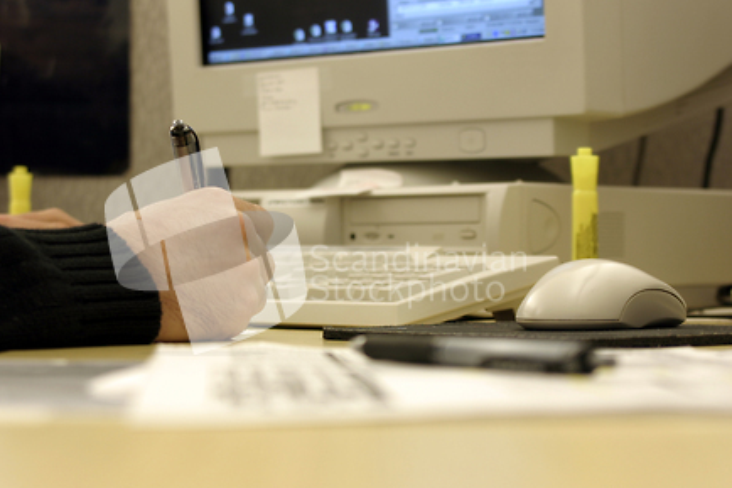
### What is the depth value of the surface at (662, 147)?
That's 1.478 m.

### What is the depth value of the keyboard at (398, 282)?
That's 0.821 m.

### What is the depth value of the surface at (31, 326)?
That's 0.698 m.

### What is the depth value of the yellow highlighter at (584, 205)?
That's 1.002 m.

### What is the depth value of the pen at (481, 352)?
That's 0.572 m.

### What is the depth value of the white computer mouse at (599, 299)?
That's 0.727 m.

